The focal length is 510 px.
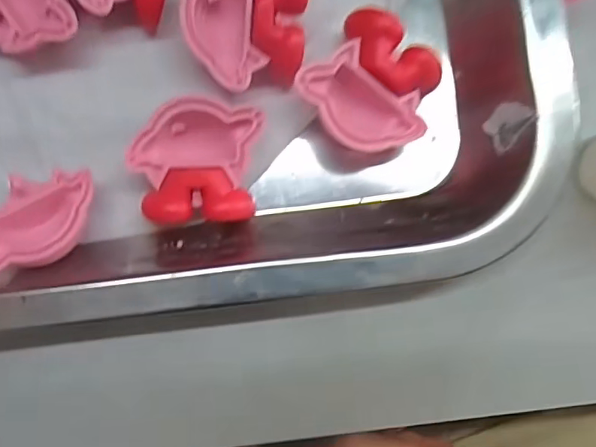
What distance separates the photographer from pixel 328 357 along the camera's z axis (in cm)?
15.7

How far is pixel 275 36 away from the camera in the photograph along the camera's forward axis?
5.52 inches

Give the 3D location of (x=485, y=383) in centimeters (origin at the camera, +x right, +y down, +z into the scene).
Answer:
(5.6, 4.9, 16.0)

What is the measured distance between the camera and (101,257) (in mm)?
146

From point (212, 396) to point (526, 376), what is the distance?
94 mm

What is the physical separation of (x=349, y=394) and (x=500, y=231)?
0.06m

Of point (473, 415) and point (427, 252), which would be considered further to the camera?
point (473, 415)

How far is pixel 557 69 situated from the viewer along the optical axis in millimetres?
147

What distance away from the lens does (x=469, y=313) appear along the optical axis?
0.16 metres

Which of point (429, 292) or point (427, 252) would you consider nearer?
point (427, 252)

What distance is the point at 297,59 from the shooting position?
0.14 metres

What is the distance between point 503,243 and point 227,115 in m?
0.08

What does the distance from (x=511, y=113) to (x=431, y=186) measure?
0.094 feet

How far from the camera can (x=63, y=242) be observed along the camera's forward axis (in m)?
0.13

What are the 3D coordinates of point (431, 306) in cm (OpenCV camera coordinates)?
(4.0, 2.5, 16.1)

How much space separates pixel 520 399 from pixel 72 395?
13.6 cm

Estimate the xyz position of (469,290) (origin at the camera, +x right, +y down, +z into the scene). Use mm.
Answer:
(51, 20, 161)

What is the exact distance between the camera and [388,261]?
0.452 feet

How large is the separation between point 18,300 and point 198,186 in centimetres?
6.5

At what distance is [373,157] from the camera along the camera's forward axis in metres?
0.17
